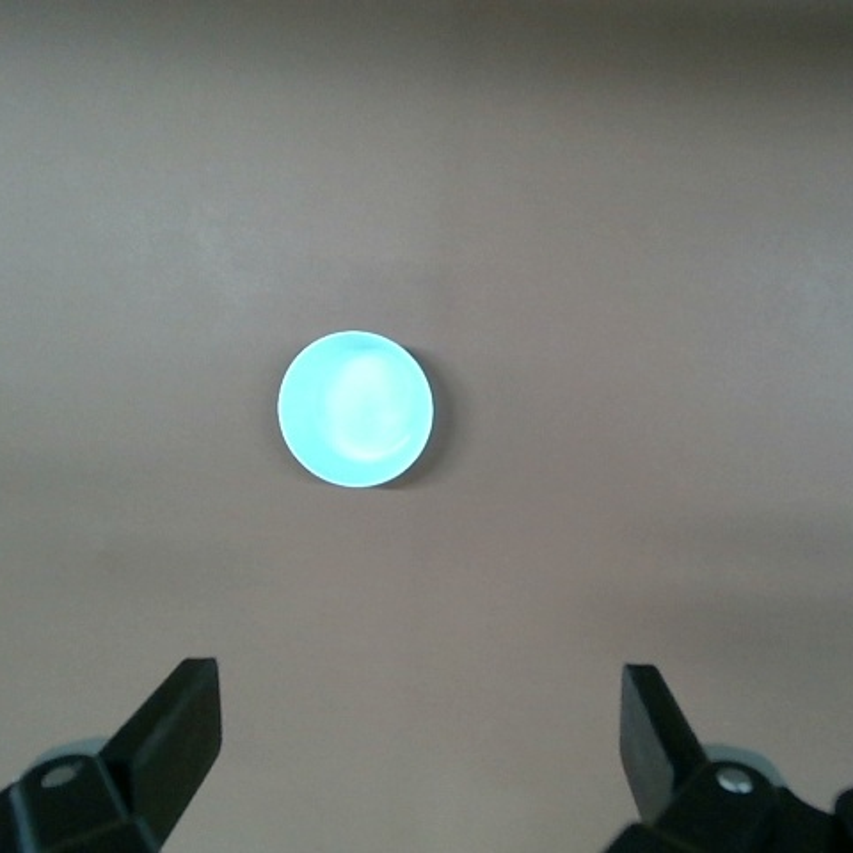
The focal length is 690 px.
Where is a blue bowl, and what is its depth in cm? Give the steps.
Position in the image: (354, 395)
Edge pixels: (355, 331), (355, 486)
Span in pixels = 486 - 331 = 155 px
Real span ≈ 12.1 cm
Depth = focal length × real span / span in pixels = 690 × 12.1 / 155 = 53.9 cm
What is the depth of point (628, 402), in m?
0.56
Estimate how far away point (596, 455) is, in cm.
56.0
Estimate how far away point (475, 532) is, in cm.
57.2
